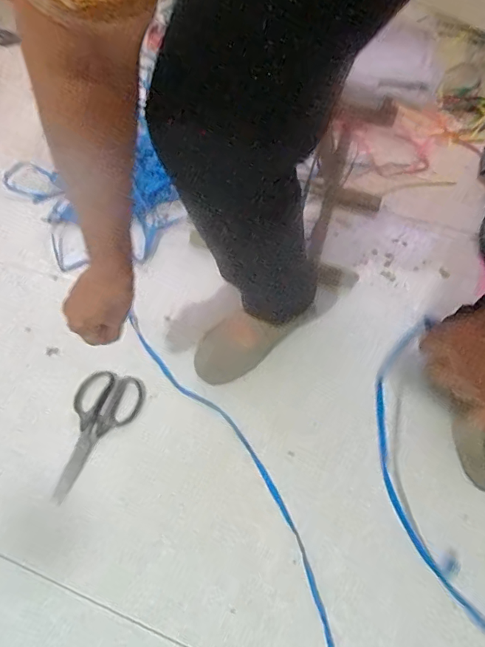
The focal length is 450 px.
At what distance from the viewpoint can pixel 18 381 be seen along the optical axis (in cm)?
69.0

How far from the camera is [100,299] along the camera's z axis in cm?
45.8

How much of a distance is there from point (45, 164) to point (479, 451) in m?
0.986

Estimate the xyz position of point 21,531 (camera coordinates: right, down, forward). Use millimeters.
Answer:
(-270, 254, 565)

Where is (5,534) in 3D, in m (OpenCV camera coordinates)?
(-0.288, 0.256, 0.563)

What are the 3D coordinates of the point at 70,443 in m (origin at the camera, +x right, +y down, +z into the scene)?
(-0.234, 0.163, 0.623)

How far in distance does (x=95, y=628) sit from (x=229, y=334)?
0.400 meters

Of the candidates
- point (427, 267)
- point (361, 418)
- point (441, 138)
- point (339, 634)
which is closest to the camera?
point (339, 634)

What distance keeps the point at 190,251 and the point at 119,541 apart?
18.82 inches

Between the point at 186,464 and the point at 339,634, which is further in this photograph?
the point at 186,464

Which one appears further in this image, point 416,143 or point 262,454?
point 416,143

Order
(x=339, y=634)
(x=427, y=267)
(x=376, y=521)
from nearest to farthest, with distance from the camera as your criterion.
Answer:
(x=339, y=634) → (x=376, y=521) → (x=427, y=267)

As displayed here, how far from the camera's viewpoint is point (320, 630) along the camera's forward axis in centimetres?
50.4

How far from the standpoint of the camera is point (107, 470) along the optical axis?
610 millimetres

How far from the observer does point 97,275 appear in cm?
44.1

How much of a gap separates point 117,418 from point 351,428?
1.089 feet

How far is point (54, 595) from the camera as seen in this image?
550 millimetres

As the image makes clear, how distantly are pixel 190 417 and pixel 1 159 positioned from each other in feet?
2.552

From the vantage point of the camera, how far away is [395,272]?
81.4 cm

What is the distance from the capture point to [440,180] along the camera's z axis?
97.2cm

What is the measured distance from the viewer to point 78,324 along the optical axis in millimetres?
472

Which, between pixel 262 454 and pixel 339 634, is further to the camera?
pixel 262 454

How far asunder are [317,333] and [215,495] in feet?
0.994
